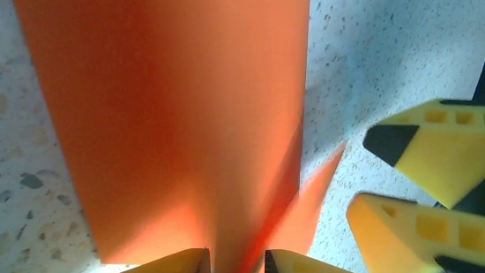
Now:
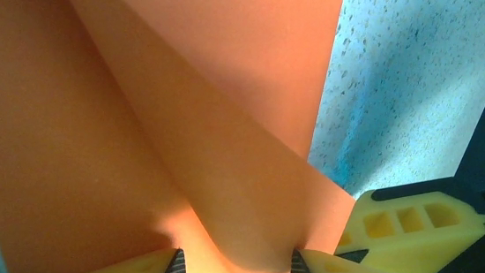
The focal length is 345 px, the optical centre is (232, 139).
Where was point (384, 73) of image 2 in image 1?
[370, 41]
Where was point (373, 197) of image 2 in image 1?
moved
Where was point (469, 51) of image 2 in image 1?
[454, 28]
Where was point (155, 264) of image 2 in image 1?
on the gripper
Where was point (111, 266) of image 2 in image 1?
on the gripper
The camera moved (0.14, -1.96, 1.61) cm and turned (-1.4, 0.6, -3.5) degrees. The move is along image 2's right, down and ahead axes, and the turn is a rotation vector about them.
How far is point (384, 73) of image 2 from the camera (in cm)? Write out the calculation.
In image 1: (370, 41)
Lens distortion: small
Without the rotation = (370, 41) rotated by (1.4, -0.6, 3.5) degrees = (373, 41)
Parallax in y = 41 - 73 = -32 px
Pixels from centre = 41 - 139 = -98 px
Depth = (focal length * move down - pixels from centre * move ahead) / parallax = (345 * (-1.96) - (-98) * 1.61) / (-32) = (-676.2 - (-157.78)) / (-32) = -518.42 / (-32) = 16.2 cm
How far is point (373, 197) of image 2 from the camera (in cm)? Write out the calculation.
In image 1: it moved, so can't triangulate
Depth by eye ≈ 13.6 cm
